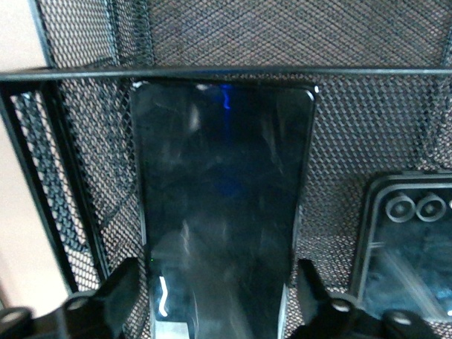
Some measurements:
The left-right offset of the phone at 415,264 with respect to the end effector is 92 millimetres to the right.
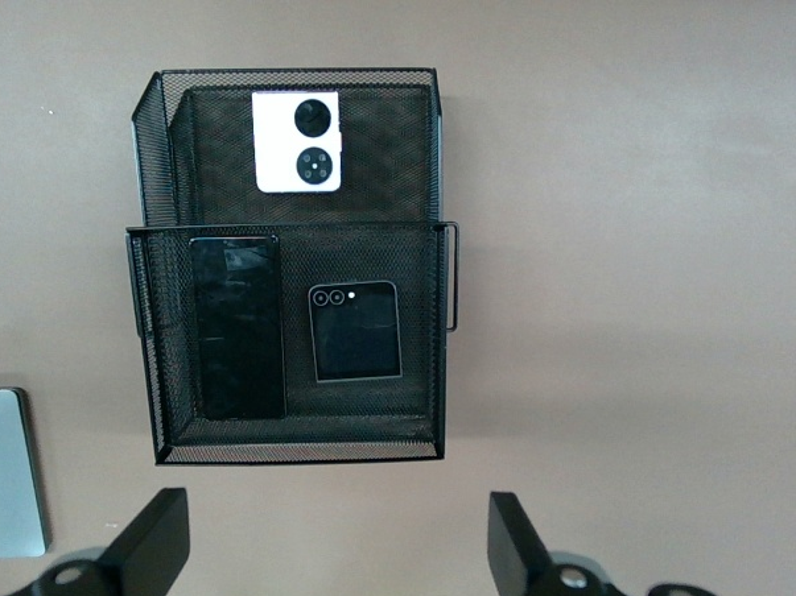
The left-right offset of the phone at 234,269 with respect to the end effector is 102 millimetres to the left.
